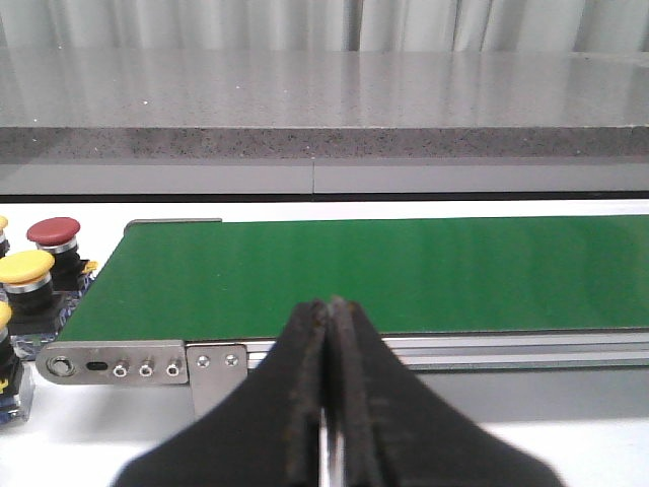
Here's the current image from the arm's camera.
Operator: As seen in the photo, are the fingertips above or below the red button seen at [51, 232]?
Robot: Below.
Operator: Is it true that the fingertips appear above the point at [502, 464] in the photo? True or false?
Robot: True.
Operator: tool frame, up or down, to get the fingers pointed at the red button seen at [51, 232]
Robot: down
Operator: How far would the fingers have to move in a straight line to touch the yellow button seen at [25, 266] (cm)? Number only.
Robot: 30.6
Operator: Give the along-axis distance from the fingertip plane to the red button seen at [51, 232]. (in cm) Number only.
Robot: 26.8
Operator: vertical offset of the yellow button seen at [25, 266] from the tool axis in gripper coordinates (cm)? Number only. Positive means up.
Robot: -7.7
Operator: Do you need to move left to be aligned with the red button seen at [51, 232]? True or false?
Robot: True.
